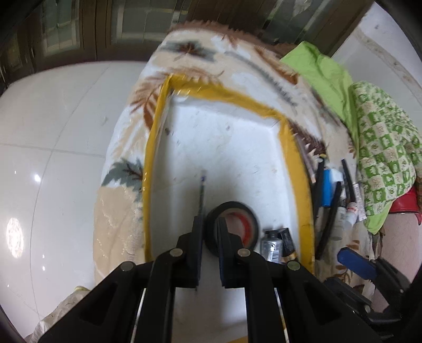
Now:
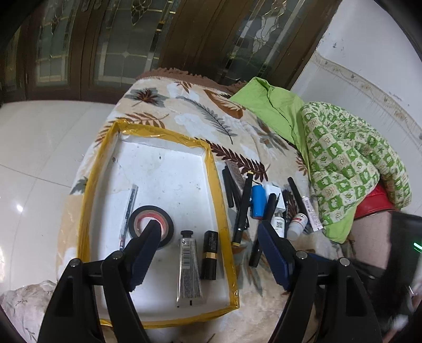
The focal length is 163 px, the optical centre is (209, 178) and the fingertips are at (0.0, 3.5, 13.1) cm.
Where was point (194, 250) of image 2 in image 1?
[282, 254]
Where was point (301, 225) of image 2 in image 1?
[355, 216]
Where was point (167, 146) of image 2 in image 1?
[235, 112]
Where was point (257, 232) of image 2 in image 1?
[322, 222]
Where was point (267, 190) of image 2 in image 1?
[333, 176]
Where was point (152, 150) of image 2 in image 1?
[217, 118]
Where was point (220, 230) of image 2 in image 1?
[300, 226]
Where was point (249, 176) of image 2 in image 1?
[322, 160]
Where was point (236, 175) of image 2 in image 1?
[307, 156]
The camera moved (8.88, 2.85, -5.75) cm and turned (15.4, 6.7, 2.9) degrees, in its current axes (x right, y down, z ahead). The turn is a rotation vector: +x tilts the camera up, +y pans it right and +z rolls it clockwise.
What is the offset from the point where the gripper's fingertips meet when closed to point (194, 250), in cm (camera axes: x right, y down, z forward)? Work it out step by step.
In image 1: (282, 254)
Lens distortion: too large to triangulate
Depth by eye ≈ 19.6 cm
Right of the camera ≈ -1.9 cm
Down from the camera ≈ 9.4 cm
From the fingertips = (right, down, depth) - fingertips = (-1.9, 9.4, 19.6) - (0.0, 3.5, 13.1) = (-1.9, 5.9, 6.5) cm
If I closed now, would that point be between the fingertips? no
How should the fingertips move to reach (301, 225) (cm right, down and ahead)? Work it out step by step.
In image 1: (355, 216)
Lens distortion: too large to triangulate
Depth by eye ≈ 29.0 cm
Right of the camera ≈ 19.0 cm
Down from the camera ≈ 10.0 cm
From the fingertips = (right, down, depth) - fingertips = (19.0, 10.0, 29.0) - (0.0, 3.5, 13.1) = (19.0, 6.5, 15.9) cm
If I closed now, would that point be between the fingertips? no
